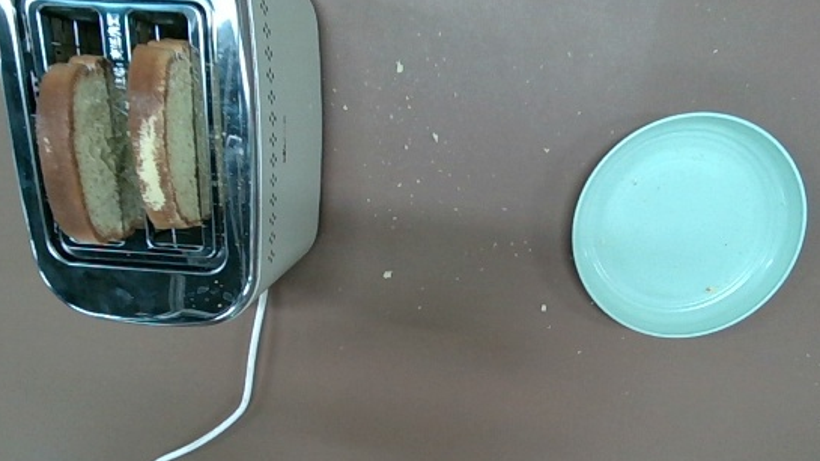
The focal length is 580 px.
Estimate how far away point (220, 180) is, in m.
0.353
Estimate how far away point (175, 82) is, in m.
0.309
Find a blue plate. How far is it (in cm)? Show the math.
Location: (691, 219)
Edges: (574, 225), (805, 225)
Apparent size = 805 − 574 = 231 px
Physical size ≈ 19.6 cm
Depth = focal length × physical size / apparent size = 580 × 19.6 / 231 = 49.2 cm
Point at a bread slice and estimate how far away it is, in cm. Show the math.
Location: (78, 140)
Edges: (67, 63), (98, 243)
Apparent size = √((98 − 67)² + (243 − 63)²) = 183 px
Physical size ≈ 9.7 cm
Depth = focal length × physical size / apparent size = 580 × 9.7 / 183 = 30.7 cm
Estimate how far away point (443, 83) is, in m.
0.499
